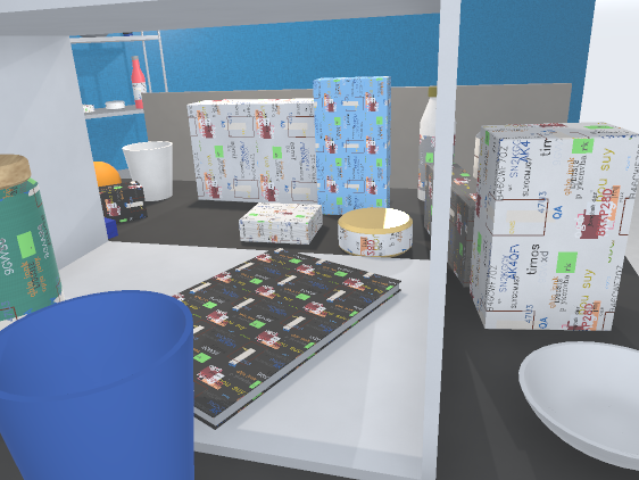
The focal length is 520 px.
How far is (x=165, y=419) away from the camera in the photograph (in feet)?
0.677

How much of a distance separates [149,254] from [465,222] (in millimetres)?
349

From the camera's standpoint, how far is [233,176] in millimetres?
785

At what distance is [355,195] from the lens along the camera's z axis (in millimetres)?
700

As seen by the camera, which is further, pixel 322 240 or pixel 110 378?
pixel 322 240

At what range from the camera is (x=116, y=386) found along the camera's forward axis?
18.3 centimetres

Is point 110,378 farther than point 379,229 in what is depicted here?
No

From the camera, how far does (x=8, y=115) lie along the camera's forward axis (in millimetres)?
477

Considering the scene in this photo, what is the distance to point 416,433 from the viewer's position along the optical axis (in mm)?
306

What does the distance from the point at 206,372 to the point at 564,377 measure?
0.785 feet

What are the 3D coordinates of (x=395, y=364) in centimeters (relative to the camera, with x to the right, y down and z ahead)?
(5.4, 8.9, 37.1)

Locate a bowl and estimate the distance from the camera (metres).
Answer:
[603,400], 0.333 metres

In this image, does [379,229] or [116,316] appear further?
[379,229]

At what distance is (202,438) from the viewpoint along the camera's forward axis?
307 mm

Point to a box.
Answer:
[255,150]

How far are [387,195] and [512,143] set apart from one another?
0.329 metres

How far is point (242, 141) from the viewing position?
2.494 feet

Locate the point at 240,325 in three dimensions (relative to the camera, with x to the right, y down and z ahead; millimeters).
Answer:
(-63, 68, 410)

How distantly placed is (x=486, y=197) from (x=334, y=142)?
30.3 cm
